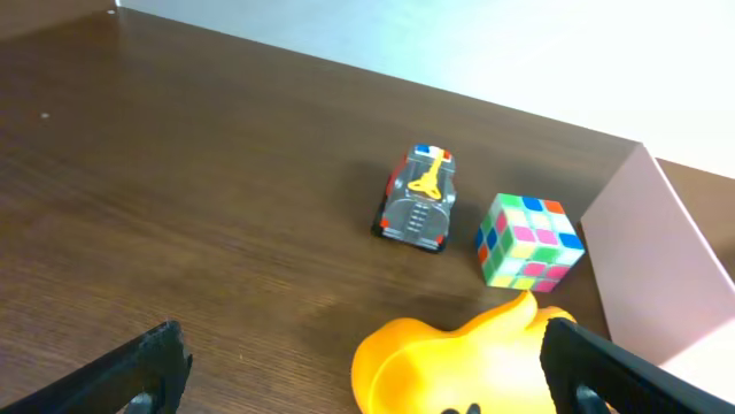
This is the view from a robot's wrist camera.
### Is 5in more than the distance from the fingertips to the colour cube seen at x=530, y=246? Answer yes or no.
no

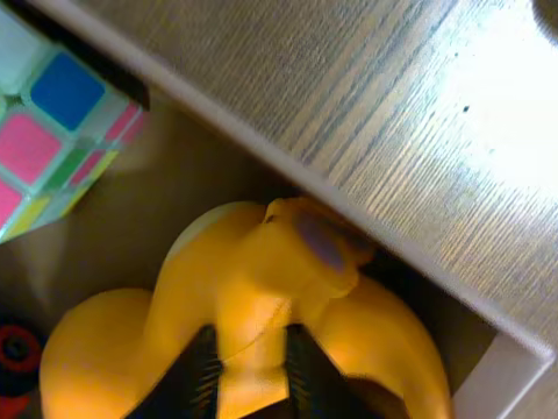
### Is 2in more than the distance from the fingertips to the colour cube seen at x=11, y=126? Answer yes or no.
no

